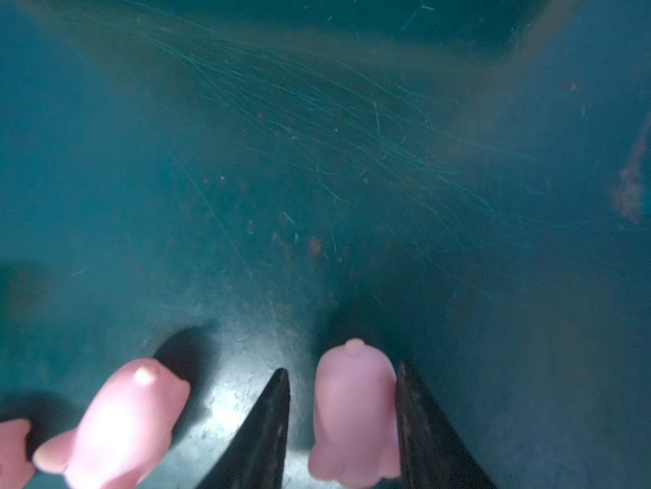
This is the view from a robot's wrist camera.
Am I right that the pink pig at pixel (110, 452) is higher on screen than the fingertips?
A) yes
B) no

B

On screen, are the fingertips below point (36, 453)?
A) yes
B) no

B

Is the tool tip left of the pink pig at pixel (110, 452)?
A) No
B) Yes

A

